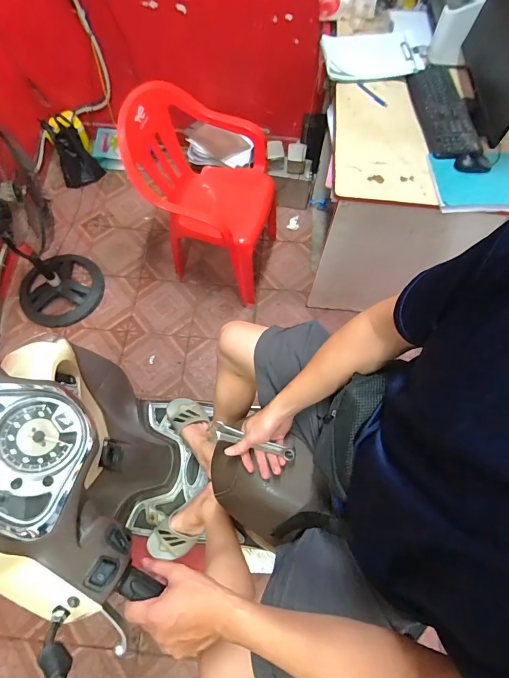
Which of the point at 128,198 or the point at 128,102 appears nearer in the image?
the point at 128,102

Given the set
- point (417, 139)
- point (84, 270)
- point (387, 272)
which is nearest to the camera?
point (417, 139)

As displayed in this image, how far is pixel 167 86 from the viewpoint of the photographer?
1.311 m

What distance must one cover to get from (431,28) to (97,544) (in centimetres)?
181.6

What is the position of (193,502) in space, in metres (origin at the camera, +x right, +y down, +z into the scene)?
(-0.166, 0.446, 0.995)

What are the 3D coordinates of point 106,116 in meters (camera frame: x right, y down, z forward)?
(-0.847, -1.277, 2.086)

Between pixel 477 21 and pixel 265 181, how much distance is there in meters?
0.829

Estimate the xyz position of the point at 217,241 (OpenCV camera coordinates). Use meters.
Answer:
(-0.149, -0.389, 1.455)

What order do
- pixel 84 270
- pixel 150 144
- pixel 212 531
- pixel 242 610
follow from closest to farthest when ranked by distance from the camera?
pixel 242 610 < pixel 212 531 < pixel 150 144 < pixel 84 270

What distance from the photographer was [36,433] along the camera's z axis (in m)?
0.459

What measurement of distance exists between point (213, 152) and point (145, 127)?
2.489ft

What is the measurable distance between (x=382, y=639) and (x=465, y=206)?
110.7 cm

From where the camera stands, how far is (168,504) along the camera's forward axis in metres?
1.080

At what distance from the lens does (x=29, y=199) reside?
4.044 feet

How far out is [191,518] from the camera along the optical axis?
3.189ft

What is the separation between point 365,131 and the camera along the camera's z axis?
117.6 cm

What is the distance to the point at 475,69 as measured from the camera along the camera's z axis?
126.3 centimetres

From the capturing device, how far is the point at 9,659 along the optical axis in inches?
49.07

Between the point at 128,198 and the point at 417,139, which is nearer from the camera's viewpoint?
the point at 417,139

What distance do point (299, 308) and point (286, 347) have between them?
1.111 m

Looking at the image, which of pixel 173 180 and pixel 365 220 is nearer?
pixel 365 220

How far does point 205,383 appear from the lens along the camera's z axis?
1.634 m

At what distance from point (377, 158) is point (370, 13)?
702 millimetres
